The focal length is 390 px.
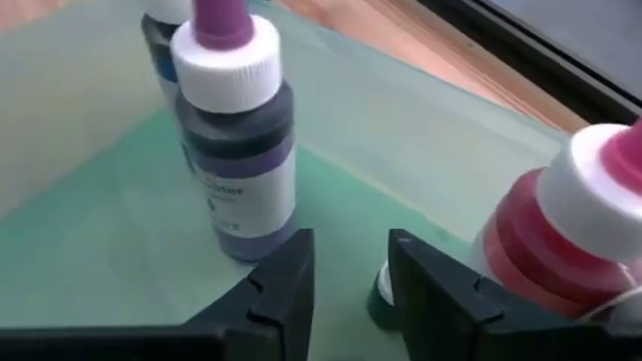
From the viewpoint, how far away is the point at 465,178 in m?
0.197

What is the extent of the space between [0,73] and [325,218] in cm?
21.8

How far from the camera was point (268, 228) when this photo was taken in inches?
5.53

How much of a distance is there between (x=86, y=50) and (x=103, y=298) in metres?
0.174

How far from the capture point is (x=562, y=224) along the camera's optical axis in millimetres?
78

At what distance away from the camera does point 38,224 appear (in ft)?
0.556

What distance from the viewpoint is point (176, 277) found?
15.9cm

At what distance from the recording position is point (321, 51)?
257 millimetres

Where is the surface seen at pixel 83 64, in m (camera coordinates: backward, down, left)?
(-0.238, -0.072, 0.148)

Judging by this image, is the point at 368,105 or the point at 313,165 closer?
the point at 313,165

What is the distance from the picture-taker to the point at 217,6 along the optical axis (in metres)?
0.084

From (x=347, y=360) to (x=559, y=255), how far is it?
0.089 metres

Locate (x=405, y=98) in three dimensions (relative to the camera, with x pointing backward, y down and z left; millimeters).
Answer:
(-232, -49, -51)

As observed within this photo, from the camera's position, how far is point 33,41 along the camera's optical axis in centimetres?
25.0

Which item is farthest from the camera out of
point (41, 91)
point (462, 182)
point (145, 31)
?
point (41, 91)

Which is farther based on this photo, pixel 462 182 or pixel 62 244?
pixel 462 182

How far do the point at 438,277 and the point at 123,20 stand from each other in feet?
0.932

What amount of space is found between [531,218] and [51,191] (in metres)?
0.198

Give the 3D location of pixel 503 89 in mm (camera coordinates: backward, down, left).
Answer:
(-240, -56, -113)

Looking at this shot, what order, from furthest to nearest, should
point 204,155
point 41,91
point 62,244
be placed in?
1. point 41,91
2. point 62,244
3. point 204,155

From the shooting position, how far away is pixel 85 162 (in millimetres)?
191

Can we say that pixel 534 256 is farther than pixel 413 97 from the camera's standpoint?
No

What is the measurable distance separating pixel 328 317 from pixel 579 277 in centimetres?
9.5
